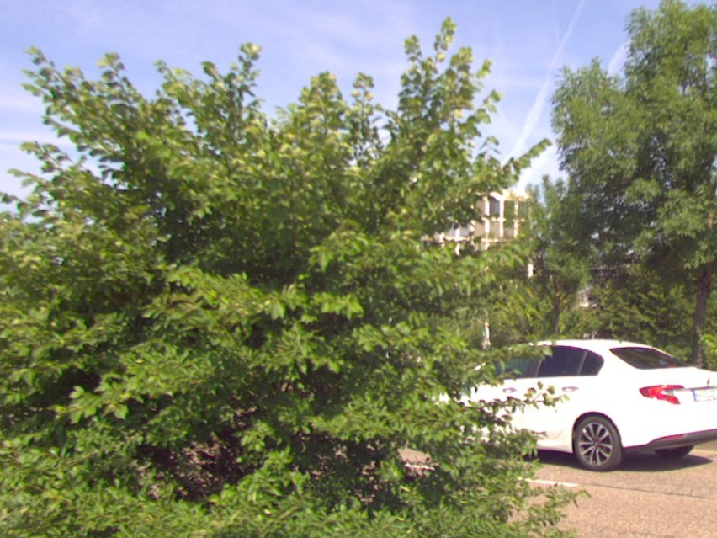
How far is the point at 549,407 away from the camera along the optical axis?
4010 millimetres

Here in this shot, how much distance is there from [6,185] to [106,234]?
435mm

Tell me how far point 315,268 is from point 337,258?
312 millimetres

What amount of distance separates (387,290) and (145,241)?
38.1 inches

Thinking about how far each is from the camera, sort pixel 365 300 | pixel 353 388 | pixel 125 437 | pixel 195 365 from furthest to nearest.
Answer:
pixel 125 437, pixel 353 388, pixel 195 365, pixel 365 300

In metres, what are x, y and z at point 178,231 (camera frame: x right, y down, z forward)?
(-0.72, -0.14, 3.71)

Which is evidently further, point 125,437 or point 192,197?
point 125,437

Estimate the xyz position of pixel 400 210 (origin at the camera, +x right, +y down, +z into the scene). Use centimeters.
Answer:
(19, -25, 378)

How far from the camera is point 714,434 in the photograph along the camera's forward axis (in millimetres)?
7787

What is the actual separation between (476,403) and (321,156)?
1.31 meters

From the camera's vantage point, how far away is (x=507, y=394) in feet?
13.1

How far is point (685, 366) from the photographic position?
329 inches

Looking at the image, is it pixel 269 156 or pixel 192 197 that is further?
pixel 192 197

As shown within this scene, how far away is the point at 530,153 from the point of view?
12.8 feet

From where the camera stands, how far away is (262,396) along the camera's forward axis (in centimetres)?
364

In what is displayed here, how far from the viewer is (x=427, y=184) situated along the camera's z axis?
3.81 meters

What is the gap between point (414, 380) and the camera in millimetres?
3547

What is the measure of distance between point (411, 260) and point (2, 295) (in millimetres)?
1848

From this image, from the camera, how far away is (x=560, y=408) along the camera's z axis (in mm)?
4050

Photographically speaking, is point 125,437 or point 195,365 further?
point 125,437

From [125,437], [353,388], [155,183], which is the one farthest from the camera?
[125,437]

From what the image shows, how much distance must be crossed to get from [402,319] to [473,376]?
15.2 inches

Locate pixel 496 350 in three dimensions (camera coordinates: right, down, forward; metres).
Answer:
(0.61, 0.35, 3.69)
